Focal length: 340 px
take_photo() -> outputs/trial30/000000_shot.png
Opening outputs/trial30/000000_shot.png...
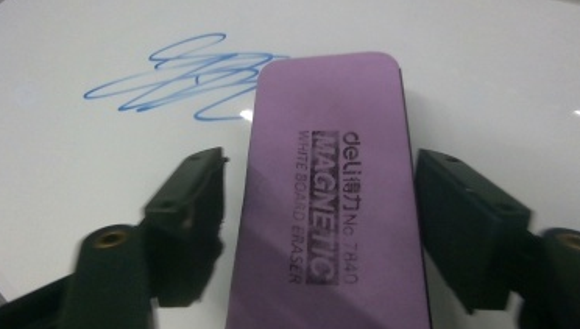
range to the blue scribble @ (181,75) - 16.9 centimeters
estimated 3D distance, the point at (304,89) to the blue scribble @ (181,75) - 9.4 centimeters
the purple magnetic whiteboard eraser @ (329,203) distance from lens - 8.5 centimeters
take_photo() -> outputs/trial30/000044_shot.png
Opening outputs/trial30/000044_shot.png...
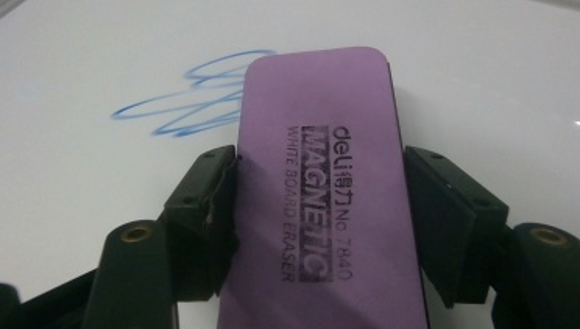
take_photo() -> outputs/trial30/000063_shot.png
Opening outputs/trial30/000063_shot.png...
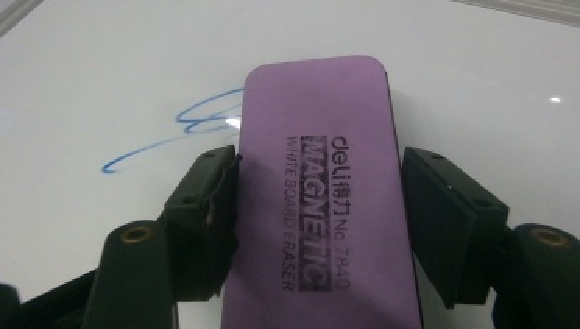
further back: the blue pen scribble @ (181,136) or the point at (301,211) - The blue pen scribble @ (181,136)
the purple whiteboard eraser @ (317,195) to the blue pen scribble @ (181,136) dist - 8.8 centimeters
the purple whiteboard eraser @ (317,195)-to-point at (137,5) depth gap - 11.1 centimeters
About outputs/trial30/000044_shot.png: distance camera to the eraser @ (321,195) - 8.5 centimeters
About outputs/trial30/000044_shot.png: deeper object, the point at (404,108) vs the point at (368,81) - The point at (404,108)
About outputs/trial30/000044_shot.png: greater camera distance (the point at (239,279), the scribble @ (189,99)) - The scribble @ (189,99)
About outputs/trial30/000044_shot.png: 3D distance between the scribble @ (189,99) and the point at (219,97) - 1.5 centimeters
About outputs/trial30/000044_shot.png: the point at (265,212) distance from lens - 8.5 centimeters
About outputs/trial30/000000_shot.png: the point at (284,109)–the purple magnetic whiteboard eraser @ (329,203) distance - 3.0 centimeters
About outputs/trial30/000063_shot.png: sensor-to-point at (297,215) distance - 8.5 centimeters
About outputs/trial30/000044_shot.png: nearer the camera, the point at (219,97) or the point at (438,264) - The point at (438,264)
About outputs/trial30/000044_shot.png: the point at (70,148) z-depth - 15.4 centimeters
